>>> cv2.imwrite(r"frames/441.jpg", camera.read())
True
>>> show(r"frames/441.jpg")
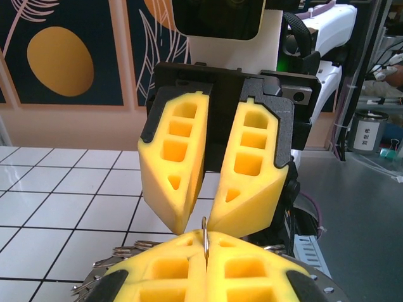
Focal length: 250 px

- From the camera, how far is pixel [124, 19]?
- approx. 0.61 metres
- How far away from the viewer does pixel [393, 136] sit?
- approx. 0.68 metres
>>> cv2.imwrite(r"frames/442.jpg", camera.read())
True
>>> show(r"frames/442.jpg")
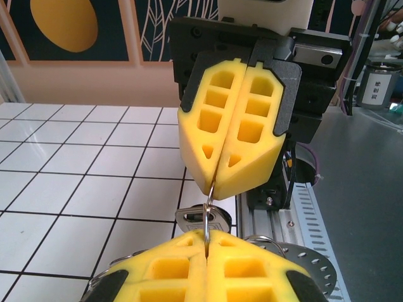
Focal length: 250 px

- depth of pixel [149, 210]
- approx. 0.43 metres
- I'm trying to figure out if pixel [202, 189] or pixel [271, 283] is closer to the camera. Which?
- pixel [271, 283]
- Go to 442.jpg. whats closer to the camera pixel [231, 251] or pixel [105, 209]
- pixel [231, 251]
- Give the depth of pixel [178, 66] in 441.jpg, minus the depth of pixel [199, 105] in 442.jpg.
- 0.02 metres
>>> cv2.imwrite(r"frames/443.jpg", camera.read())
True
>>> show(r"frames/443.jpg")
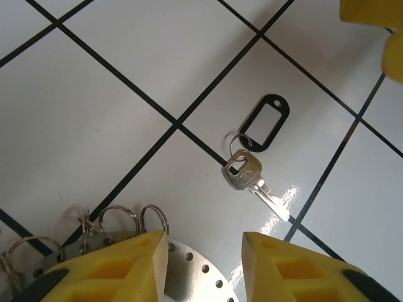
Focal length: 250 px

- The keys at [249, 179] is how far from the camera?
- approx. 0.16 metres
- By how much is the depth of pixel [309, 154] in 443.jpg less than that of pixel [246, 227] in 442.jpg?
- 0.22 metres
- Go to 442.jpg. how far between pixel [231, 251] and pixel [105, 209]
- approx. 0.40 metres
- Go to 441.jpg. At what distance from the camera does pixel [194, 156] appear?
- approx. 0.10 metres
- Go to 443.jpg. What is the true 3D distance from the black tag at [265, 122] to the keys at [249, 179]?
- approx. 0.04 metres
